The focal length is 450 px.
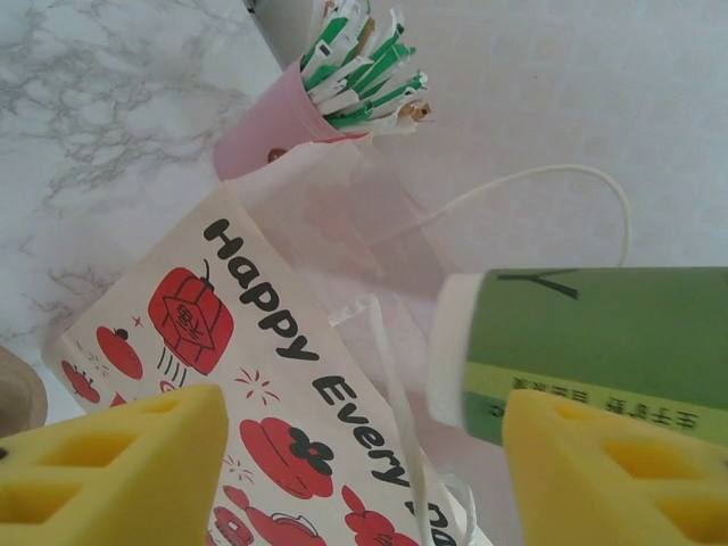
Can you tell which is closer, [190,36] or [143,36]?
[143,36]

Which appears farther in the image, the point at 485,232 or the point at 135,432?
the point at 485,232

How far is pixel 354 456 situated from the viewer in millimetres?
199

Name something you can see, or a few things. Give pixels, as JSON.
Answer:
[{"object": "green-sided cup", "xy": [603, 330]}, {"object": "white string handle", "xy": [386, 350]}]

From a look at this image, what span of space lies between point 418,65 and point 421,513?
1.935 ft

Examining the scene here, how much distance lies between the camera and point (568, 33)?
51.9 centimetres

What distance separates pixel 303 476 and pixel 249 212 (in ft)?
0.450

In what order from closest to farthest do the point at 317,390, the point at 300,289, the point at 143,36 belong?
the point at 300,289 → the point at 317,390 → the point at 143,36

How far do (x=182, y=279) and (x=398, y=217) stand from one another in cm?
12.6

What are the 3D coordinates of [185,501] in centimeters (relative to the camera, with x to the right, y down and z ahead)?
(-3.0, 4.0, 7.6)

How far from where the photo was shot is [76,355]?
28.6cm

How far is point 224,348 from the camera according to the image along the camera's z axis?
199 millimetres

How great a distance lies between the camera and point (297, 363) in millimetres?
183

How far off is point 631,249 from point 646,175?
0.309 ft

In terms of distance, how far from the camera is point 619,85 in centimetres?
51.1

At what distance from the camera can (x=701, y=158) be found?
0.493 m

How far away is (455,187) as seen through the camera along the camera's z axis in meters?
0.658

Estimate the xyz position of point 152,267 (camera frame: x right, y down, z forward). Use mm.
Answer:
(-93, -1, 196)
